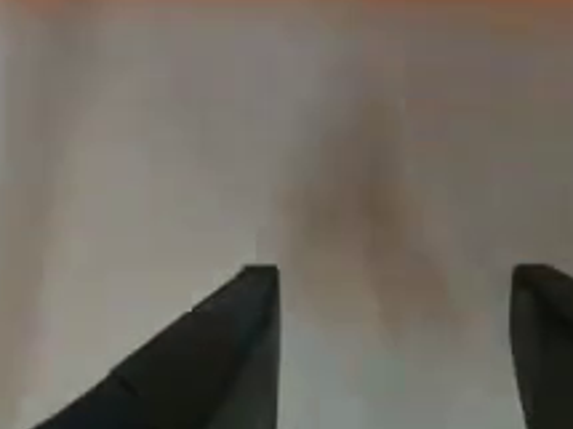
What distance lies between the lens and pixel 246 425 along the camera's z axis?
0.267ft

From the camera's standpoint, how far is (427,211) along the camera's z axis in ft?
0.365

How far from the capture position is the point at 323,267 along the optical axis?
0.381ft

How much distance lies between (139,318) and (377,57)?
0.164 feet

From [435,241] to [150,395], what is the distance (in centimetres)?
5.2

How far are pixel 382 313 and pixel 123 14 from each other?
0.052 m

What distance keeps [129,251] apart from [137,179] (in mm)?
10

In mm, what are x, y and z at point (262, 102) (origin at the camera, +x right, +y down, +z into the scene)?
(-3, -15, 112)

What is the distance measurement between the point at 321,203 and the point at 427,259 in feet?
0.052

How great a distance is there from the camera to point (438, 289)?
0.114 m

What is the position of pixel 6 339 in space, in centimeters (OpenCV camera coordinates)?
(-4.1, 1.8, 13.0)

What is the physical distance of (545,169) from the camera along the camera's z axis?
0.350ft

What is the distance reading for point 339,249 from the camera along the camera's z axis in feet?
0.378

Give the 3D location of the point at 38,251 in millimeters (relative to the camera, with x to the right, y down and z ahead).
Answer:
(-35, 5, 125)

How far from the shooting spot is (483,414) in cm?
11.7

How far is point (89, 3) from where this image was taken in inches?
4.45

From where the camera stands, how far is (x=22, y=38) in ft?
0.382

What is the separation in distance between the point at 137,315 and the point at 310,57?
0.146ft
